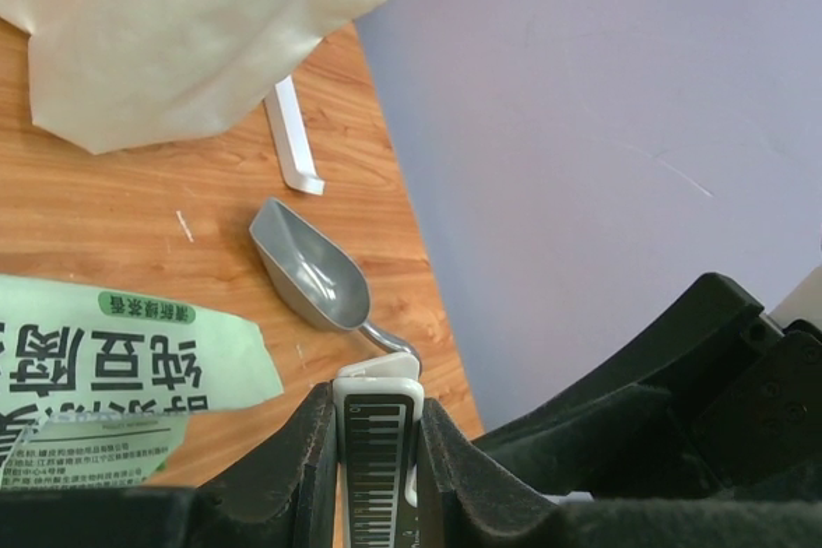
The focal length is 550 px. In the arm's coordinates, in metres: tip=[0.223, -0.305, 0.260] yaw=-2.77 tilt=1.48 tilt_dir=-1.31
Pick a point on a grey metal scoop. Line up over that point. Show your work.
Grey metal scoop: pixel (313, 274)
Where the gripper would land: (14, 521)
Gap right in the picture: about 0.168 m
Gap up in the picture: about 0.259 m
Picture right, in the arm's axes = (cos(yaw), sin(yaw)) = (cos(-2.77), sin(-2.77)) = (-0.932, -0.363)
Picture up, in the arm's axes = (-sin(yaw), cos(yaw)) = (0.363, -0.932)
Move = gap right * picture right + gap up * picture up = 0.168 * (-0.932, -0.363) + 0.259 * (0.363, -0.932) = (-0.063, -0.302) m
Target = tip + move = (0.223, -0.305) + (-0.063, -0.302) = (0.160, -0.607) m
Distance to move = sqrt((-0.063)^2 + (-0.302)^2) = 0.309 m
Already lined up (within 0.02 m)? 0.309 >= 0.02, so no
